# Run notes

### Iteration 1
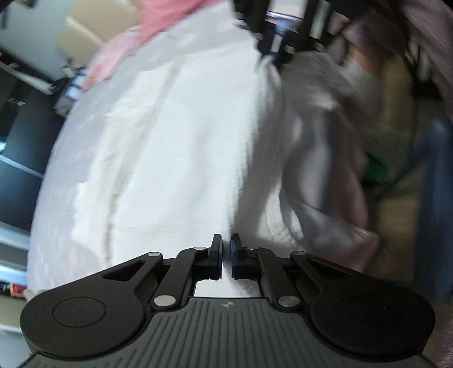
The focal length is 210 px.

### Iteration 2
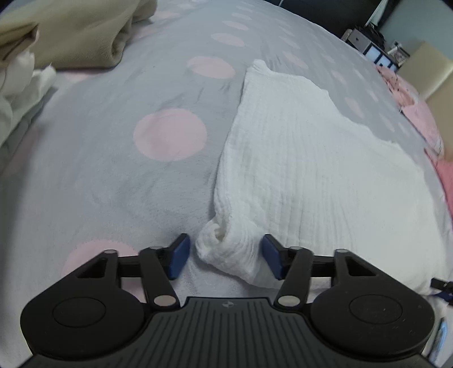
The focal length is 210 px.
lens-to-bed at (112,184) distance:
5.8 in.
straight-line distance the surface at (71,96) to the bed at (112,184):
5.1 in.
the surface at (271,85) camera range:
11.2 in.
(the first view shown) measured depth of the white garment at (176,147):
11.5 in.
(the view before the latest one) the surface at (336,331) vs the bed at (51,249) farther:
The bed at (51,249).
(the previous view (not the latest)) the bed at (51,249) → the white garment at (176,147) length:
27.5 in.
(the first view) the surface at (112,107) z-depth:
22.1 in.
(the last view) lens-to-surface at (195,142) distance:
7.4 in.
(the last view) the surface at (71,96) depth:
6.6 in.
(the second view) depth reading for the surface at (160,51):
9.8 in.
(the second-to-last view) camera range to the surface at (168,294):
2.5 in.
